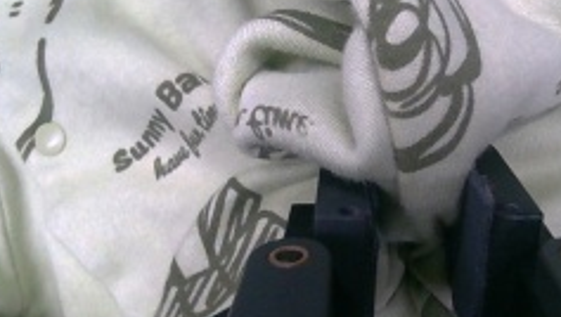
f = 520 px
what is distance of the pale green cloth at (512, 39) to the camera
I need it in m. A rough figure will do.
0.08 m

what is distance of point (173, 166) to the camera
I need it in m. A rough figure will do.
0.13 m

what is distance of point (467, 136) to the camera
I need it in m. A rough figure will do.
0.08 m

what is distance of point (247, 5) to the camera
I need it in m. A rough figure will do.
0.12 m

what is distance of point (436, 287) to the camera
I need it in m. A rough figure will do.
0.10 m

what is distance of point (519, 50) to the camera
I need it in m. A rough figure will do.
0.08 m

